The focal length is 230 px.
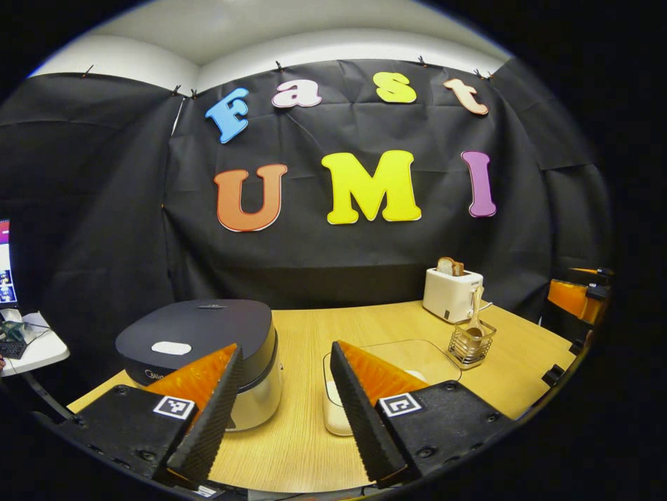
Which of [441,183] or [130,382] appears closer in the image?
[130,382]

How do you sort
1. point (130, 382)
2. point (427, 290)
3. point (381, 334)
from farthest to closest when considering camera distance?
1. point (427, 290)
2. point (381, 334)
3. point (130, 382)

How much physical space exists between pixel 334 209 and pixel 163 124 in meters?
0.957

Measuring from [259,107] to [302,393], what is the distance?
1.092 meters

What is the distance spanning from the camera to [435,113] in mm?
643

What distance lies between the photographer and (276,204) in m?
0.739

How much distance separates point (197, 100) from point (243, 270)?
1.050m

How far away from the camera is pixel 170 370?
12.8cm

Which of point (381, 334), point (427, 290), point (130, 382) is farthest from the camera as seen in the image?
point (427, 290)

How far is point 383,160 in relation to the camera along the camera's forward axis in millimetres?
689

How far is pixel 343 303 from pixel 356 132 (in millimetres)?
692

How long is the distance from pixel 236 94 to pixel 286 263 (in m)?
0.926

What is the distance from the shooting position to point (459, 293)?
516mm

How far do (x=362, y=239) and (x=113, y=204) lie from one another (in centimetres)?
95.1

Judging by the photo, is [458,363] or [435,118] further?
[435,118]

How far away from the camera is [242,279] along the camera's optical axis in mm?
754

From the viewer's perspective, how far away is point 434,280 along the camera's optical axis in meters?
0.636

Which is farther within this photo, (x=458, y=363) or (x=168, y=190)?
(x=168, y=190)

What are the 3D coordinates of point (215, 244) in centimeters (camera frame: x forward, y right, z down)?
(73.2, -42.7, -2.7)

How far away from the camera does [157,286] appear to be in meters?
0.699

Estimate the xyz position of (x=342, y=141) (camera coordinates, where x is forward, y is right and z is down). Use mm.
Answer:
(702, 49, -431)

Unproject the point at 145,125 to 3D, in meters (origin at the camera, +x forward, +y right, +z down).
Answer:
(0.574, -0.802, -0.670)

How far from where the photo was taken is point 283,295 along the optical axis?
0.765 meters
